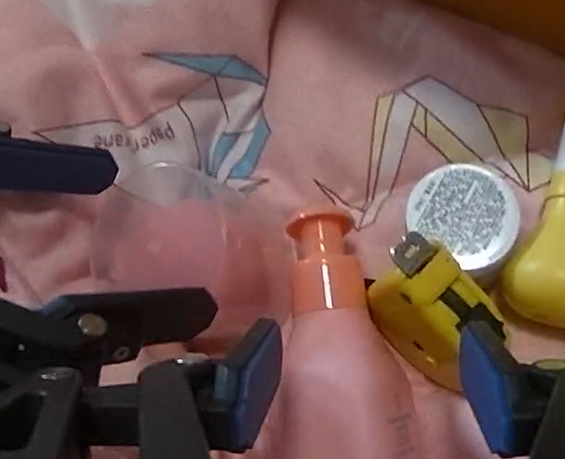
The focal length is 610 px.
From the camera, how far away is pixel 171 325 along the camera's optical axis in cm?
17.1

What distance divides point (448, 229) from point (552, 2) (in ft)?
0.290

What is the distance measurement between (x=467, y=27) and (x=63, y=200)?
0.571 feet

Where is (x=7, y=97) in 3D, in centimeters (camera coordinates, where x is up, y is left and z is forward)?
(4.8, 10.7, 21.9)

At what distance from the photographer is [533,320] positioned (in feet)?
0.659

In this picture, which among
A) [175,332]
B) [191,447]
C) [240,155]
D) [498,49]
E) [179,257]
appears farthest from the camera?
[240,155]

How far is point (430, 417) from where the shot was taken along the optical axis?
200 mm

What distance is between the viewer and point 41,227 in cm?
21.9

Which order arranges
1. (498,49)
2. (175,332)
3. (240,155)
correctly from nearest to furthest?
(175,332)
(498,49)
(240,155)

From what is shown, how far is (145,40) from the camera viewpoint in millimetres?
246

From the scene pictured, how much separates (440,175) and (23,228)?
0.493 feet

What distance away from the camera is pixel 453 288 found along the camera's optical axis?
0.177 meters

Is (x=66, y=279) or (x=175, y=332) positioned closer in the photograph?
(x=175, y=332)

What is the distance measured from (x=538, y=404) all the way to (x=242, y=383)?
49 mm

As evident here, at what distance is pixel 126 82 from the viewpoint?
0.817ft

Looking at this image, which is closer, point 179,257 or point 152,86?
point 179,257

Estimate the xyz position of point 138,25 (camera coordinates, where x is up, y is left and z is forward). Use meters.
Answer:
(0.084, 0.062, 0.245)

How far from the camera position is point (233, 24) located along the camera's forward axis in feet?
0.825

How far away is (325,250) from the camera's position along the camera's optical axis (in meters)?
0.211

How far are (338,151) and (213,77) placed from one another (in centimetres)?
6.3

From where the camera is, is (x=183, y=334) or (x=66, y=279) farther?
(x=66, y=279)

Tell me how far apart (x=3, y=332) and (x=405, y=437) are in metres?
0.123

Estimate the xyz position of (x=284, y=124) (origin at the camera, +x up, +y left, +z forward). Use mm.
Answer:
(43, -1, 255)
